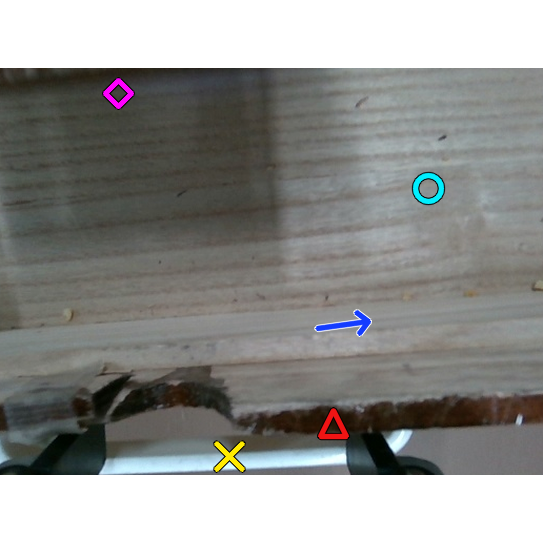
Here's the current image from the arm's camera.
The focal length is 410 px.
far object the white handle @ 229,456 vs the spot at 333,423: white handle @ 229,456
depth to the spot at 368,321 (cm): 14.5
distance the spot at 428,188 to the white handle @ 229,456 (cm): 15.1
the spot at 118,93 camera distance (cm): 17.0
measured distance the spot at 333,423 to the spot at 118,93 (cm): 15.6
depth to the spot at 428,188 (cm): 17.8
